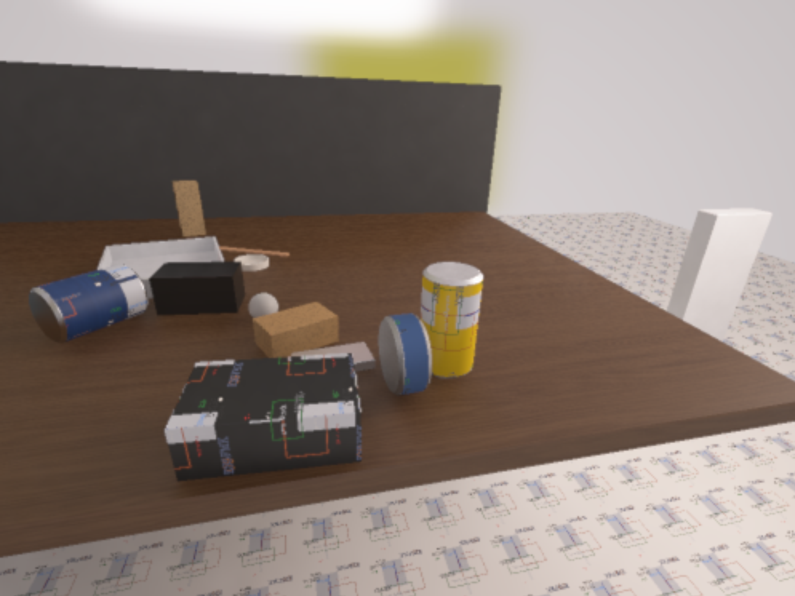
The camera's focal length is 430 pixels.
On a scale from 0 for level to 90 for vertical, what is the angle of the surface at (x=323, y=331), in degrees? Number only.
90

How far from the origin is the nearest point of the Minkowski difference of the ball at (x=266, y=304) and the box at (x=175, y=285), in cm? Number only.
3.0

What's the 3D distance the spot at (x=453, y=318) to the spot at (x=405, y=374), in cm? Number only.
8.4

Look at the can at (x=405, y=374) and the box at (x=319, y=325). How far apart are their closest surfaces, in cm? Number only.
8.5

